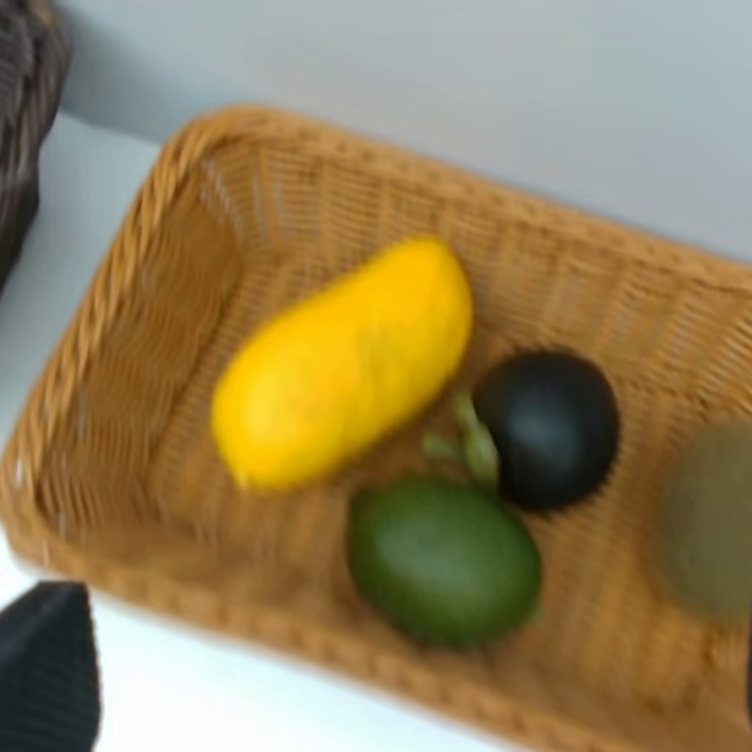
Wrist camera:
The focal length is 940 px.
1. How far away along the pointing direction is the orange-tan basket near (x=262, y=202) from the gripper fingertips in centimetres?
~32.2 cm
2. is the brown kiwi left of the jaws
(Y/N)
N
3. Please report the left/right offset of the orange-tan basket from the gripper. I need it in centimetres.
6.2 cm left
4. From the fingertips, how far forward (along the gripper axis) is the brown kiwi in centimetres?
~22.8 cm
